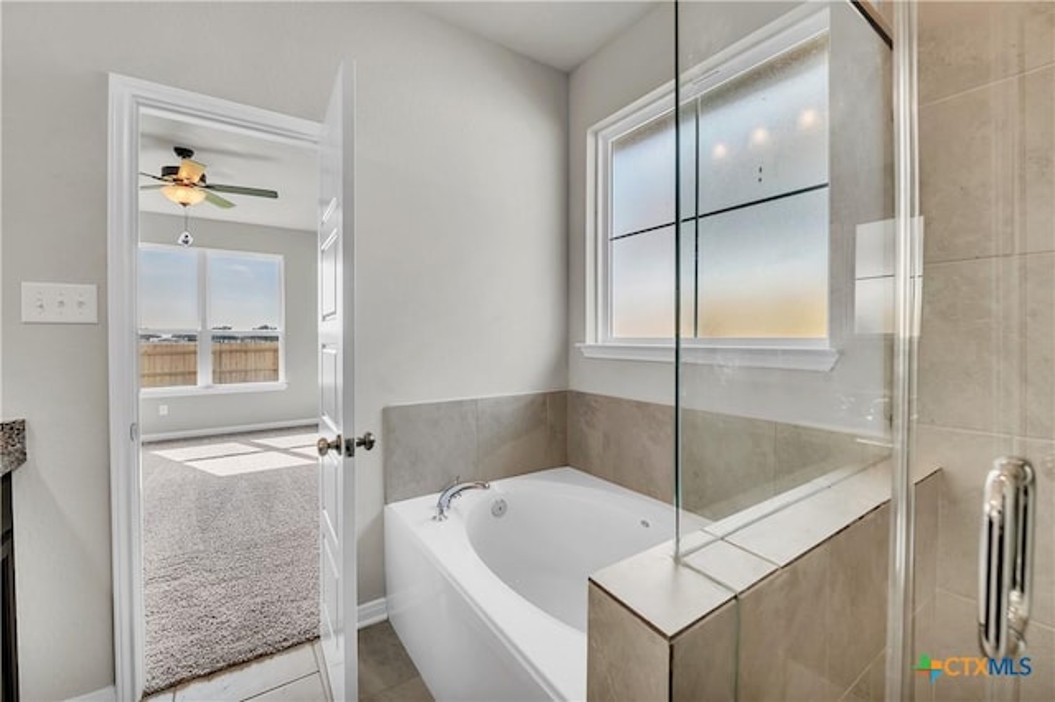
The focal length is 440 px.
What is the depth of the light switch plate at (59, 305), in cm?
132.2
